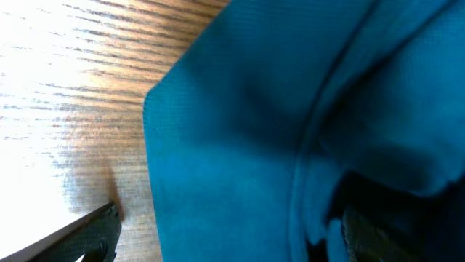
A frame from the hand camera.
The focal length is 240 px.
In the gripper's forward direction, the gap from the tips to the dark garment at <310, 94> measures 2.3 centimeters.
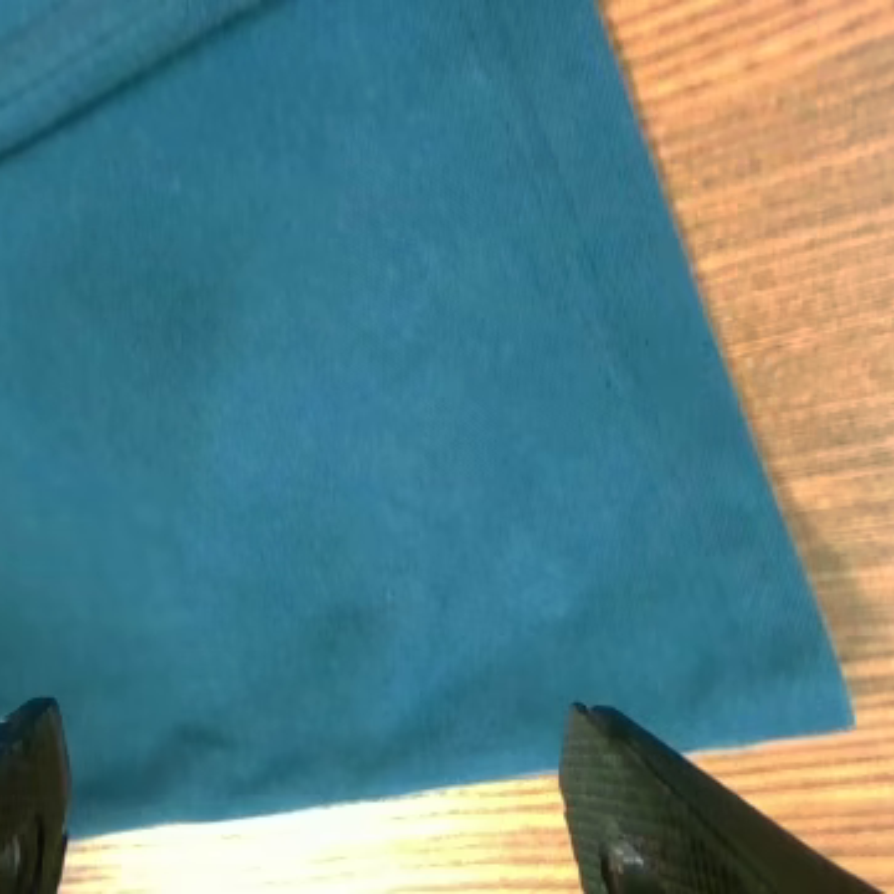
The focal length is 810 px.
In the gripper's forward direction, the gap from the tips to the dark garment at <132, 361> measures 12.2 centimeters.
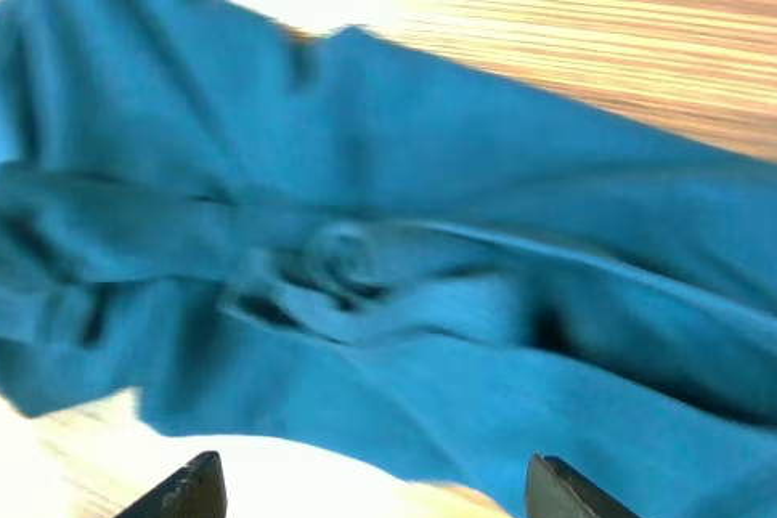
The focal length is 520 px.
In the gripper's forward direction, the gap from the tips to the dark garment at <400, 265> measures 11.6 centimeters.
